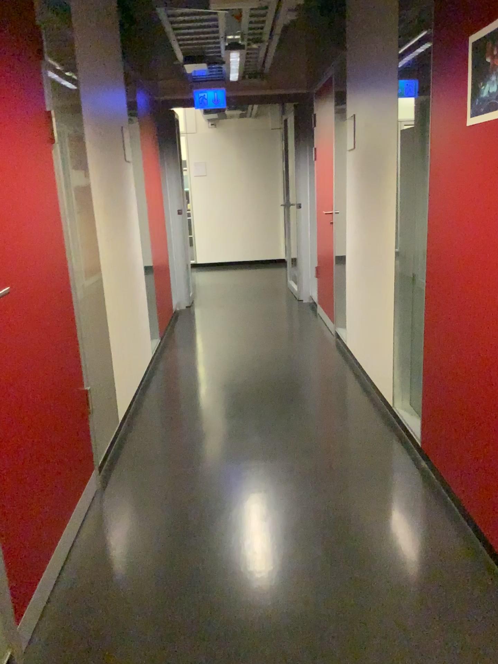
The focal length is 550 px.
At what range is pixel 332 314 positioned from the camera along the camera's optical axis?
472 cm

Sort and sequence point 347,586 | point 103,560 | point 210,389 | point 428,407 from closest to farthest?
point 347,586
point 103,560
point 428,407
point 210,389

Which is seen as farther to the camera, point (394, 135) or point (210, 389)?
point (210, 389)

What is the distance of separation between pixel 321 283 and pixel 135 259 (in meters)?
1.83

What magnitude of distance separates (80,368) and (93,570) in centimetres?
84

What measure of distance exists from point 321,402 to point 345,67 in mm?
2222

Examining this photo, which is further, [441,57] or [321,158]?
[321,158]

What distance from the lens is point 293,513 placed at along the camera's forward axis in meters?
2.24

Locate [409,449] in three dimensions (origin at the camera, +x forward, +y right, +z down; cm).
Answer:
(270, 79, 61)

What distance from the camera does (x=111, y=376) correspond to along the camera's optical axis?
288 cm

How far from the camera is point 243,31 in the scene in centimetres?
402

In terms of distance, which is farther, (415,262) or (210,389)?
(210,389)

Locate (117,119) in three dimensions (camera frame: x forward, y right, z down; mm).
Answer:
(3414, -810, -1268)

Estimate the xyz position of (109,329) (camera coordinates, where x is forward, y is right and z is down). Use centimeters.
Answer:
(287, -72, 2)

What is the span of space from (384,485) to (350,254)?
1.60 metres

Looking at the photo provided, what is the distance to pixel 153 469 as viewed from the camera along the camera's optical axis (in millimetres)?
2648

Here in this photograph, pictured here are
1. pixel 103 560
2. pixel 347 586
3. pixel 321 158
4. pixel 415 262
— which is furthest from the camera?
pixel 321 158

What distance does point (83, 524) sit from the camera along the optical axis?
87.3 inches

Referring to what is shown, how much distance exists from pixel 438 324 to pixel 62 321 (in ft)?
4.87

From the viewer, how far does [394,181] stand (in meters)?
2.88

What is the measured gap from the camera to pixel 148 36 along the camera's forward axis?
14.3ft

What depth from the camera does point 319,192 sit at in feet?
16.3

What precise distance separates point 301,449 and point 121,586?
1.18 metres
